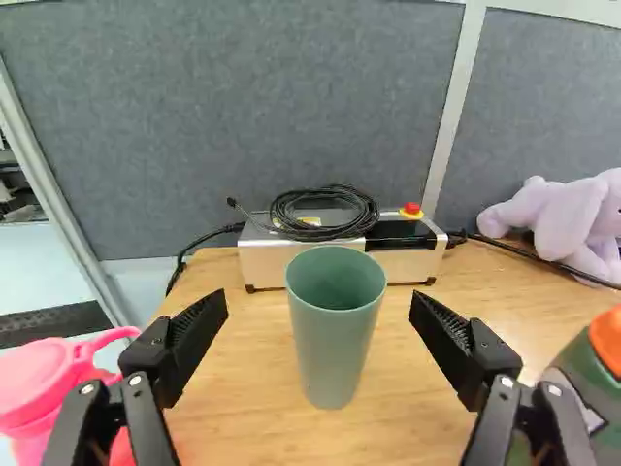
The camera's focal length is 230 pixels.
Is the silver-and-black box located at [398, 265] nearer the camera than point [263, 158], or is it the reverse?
The silver-and-black box located at [398, 265].
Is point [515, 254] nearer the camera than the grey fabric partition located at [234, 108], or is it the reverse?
The grey fabric partition located at [234, 108].
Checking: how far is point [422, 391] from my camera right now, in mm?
266 mm.
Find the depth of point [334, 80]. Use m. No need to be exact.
0.43 m.
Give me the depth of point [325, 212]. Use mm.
453 mm.
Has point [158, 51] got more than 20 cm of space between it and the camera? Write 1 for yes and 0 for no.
1
